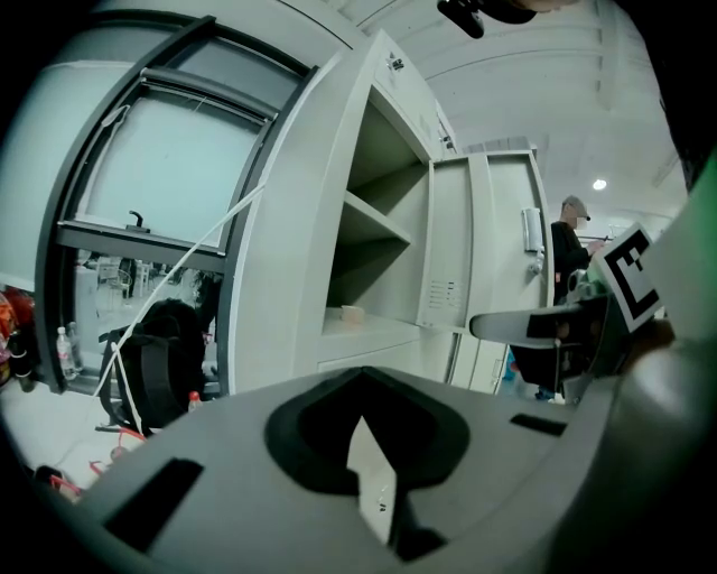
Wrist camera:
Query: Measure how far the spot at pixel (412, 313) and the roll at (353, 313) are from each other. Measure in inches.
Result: 6.1 in
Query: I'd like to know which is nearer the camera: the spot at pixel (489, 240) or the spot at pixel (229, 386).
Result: the spot at pixel (489, 240)
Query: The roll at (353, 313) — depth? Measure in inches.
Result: 11.7 in
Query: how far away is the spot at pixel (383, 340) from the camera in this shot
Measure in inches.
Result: 9.8 in
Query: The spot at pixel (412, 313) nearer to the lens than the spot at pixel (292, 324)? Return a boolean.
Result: false
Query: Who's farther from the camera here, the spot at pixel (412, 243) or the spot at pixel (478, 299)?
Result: the spot at pixel (412, 243)
